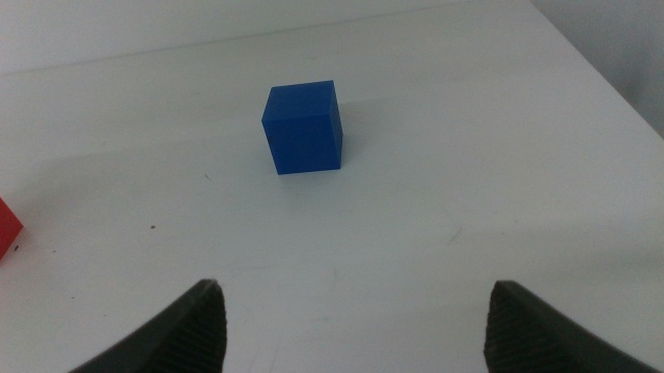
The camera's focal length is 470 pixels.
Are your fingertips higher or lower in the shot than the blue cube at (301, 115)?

lower

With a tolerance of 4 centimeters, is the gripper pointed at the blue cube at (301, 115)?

yes

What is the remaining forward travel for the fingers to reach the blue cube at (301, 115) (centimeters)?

roughly 23 centimeters

